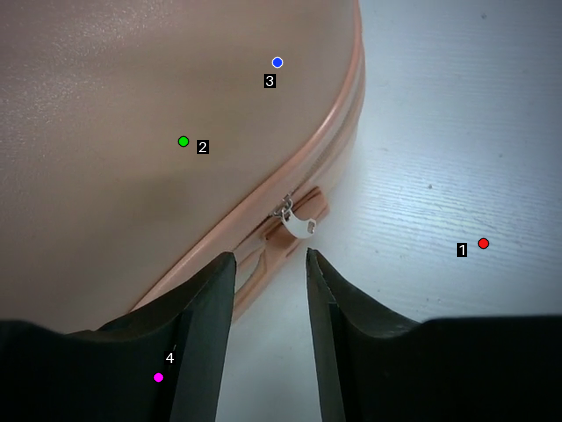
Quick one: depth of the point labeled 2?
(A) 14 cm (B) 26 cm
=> (A)
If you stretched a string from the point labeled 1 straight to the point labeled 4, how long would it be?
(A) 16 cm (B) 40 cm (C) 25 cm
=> (C)
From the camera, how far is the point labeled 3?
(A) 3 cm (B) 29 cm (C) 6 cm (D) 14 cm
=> (D)
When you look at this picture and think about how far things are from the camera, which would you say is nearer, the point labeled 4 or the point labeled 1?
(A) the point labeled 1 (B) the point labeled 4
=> (B)
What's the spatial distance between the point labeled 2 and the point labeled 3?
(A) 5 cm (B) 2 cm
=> (A)
